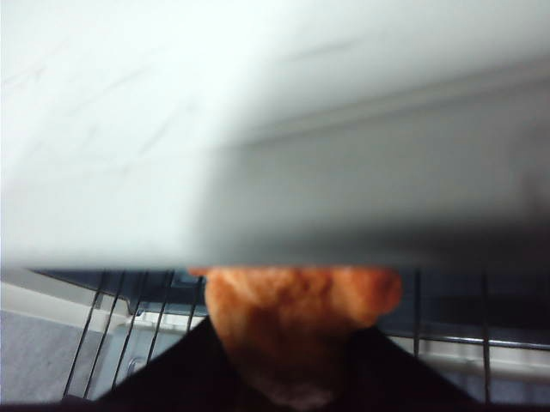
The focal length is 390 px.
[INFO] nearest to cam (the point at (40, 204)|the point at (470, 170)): the point at (470, 170)
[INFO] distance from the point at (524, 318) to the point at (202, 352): 13.8 cm
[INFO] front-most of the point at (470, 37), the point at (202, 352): the point at (470, 37)
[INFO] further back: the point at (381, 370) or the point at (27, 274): the point at (27, 274)
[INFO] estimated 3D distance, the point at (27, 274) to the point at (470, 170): 26.0 cm
